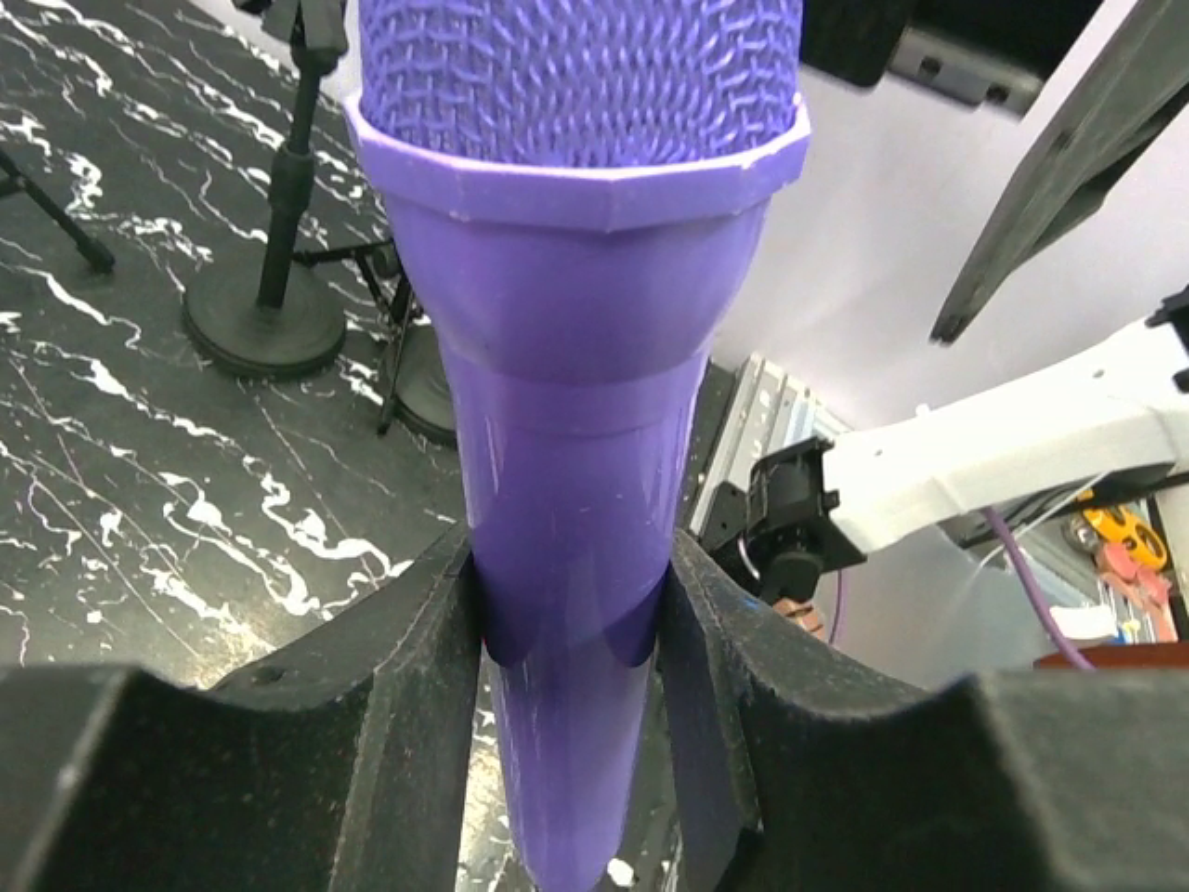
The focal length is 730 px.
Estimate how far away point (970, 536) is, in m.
0.757
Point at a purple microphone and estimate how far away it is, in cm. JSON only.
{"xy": [576, 158], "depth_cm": 6.3}
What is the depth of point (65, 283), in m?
0.473
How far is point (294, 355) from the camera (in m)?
0.503
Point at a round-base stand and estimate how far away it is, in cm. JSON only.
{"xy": [249, 339], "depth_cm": 49.4}
